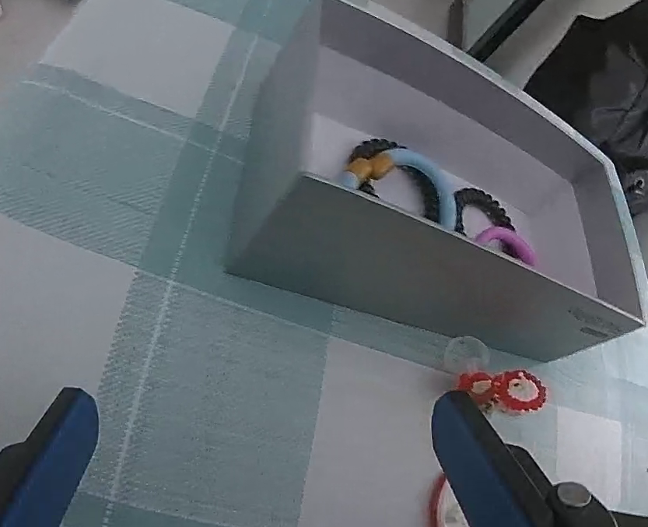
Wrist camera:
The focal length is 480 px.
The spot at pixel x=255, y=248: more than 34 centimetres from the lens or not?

No

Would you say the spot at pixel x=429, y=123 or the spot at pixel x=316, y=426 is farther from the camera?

That would be the spot at pixel x=429, y=123.

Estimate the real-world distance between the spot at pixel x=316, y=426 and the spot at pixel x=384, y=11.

They're about 27.9 centimetres apart.

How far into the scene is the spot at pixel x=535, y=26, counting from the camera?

88.7 centimetres.

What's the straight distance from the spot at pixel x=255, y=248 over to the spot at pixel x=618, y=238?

About 18.5 centimetres, straight-line.

